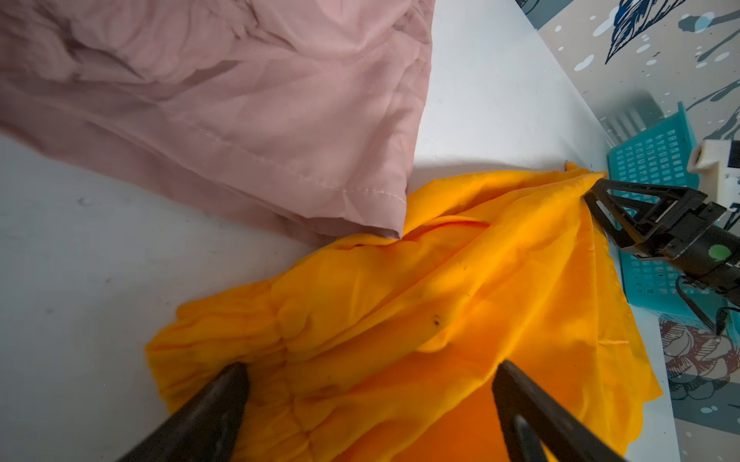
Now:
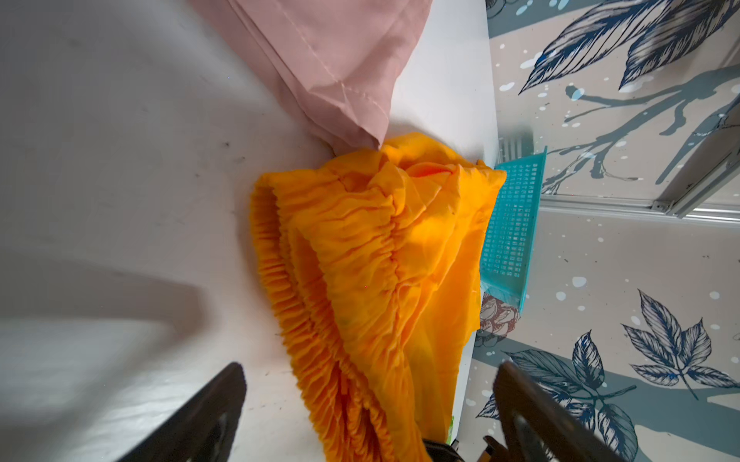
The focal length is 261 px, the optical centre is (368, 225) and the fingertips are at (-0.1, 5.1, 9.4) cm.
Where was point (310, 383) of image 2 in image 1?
out of view
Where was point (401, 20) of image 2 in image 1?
[398, 94]
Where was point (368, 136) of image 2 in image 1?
[382, 230]
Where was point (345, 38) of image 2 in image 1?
[339, 143]
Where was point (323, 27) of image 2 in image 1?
[313, 148]
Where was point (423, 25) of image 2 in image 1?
[427, 82]
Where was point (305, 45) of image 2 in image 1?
[295, 176]
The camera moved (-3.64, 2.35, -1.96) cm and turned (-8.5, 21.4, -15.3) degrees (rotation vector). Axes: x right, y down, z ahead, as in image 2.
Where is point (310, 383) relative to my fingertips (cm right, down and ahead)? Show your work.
In image 1: out of view, so can't triangulate
Depth ≈ 10.3 cm
Right of the camera ≈ -2.3 cm
Down from the camera ≈ 5.9 cm
From the fingertips = (right, down, depth) - fingertips = (-2.3, 5.9, 10.3) - (-0.1, 5.1, 9.4) = (-2.2, 0.8, 0.9) cm
If I closed now, would that point be between the fingertips? maybe
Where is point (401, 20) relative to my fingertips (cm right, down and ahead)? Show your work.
In image 1: (398, 94)
Lens distortion: small
With the camera's turn undone = (398, 94) rotated by (8.5, -21.4, 15.3) degrees = (341, 42)
Parallax in x = 341 - 401 = -60 px
Pixels from centre = 341 - 368 = -27 px
Depth = (focal length · move right - pixels from centre · move ahead) / parallax = (261 · (-3.64) - (-27) · (-1.96)) / (-60) = (-950.04 - 52.92) / (-60) = -1002.96 / (-60) = 16.7 cm
Right of the camera ≈ 2.1 cm
Down from the camera ≈ -12.3 cm
From the fingertips = (right, down, depth) - fingertips = (2.1, -12.3, 16.7) - (-0.1, 5.1, 9.4) = (2.2, -17.4, 7.3) cm
If I closed now, would that point be between the fingertips? no
